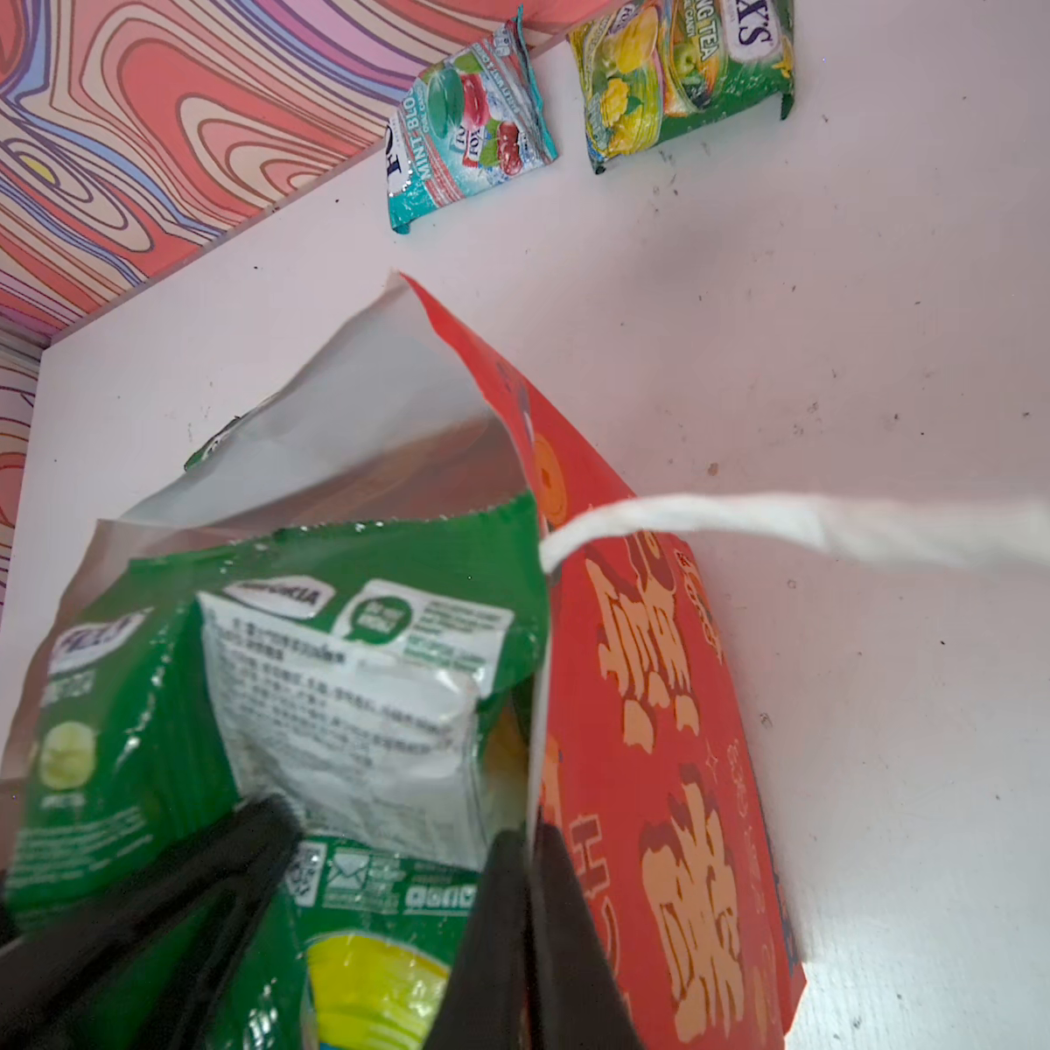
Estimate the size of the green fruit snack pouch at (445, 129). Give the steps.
Actual span ≈ 13.4 cm
Edge pixels: (386, 159), (536, 86)
Apparent span = √((536 − 386)² + (159 − 86)²) = 167 px
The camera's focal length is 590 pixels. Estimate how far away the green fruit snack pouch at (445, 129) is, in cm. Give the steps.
Distance from the camera = focal length × actual span ÷ apparent span = 590 × 13.4 ÷ 167 = 47.3 cm
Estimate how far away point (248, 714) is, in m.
0.11
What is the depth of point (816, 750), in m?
0.30
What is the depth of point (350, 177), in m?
0.58
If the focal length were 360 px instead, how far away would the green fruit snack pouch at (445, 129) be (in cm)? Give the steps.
Distance from the camera = focal length × actual span ÷ apparent span = 360 × 13.4 ÷ 167 = 28.9 cm
